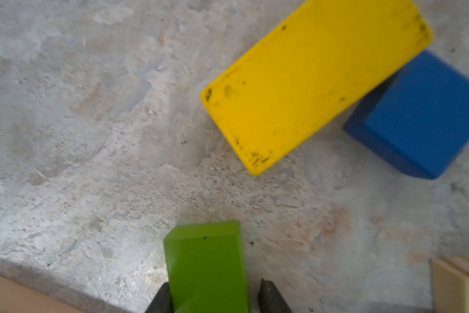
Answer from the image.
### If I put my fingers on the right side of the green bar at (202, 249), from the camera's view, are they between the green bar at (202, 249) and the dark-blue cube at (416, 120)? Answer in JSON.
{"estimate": "yes"}

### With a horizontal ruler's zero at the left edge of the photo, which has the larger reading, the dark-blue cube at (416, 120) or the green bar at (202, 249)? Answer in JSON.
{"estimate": "the dark-blue cube"}

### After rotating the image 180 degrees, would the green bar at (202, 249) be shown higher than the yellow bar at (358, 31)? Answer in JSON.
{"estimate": "yes"}

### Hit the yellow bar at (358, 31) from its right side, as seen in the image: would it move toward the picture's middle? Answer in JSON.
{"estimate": "yes"}

